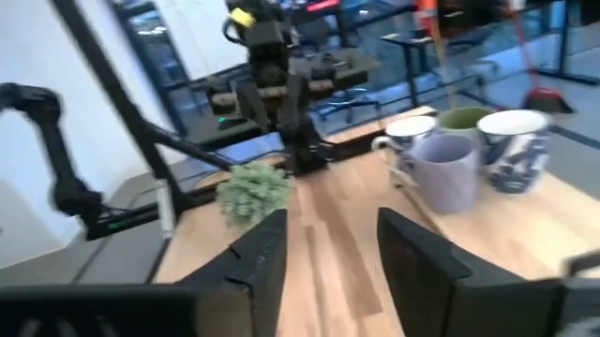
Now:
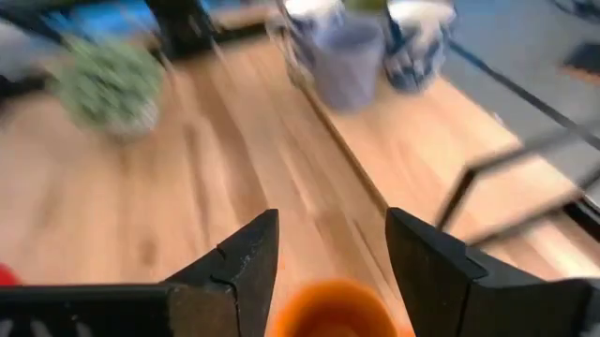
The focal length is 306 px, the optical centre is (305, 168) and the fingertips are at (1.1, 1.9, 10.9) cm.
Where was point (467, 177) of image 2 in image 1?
[571, 269]
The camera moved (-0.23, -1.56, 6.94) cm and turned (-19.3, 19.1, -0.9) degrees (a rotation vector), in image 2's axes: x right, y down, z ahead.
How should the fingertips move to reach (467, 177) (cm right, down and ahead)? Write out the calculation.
Same point in image 1: (571, 269)
Lens distortion: small
Corrected for the turn = (571, 269) rotated by (19.3, -19.1, 0.9) degrees = (420, 156)
Disparity in x = 420 - 467 = -47 px
Pixels from centre = 420 - 305 = 115 px
Depth = (focal length · move right - pixels from centre · move ahead) / disparity = (306 · (-0.23) - 115 · 6.94) / (-47) = (-70.38 - 798.1) / (-47) = -868.48 / (-47) = 18.5 cm
Right of the camera = (x - centre x) · depth / focal length = (467 - 305) · 18.5 / 306 = 9.8 cm
Down from the camera = (y - centre y) · depth / focal length = (177 - 168) · 18.5 / 306 = 0.5 cm
Offset = (right, down, depth) - fingertips = (9.8, 0.5, 18.5) - (1.1, 1.9, 10.9) = (8.7, -1.4, 7.6) cm
Would closing now pinch that exact spot? no
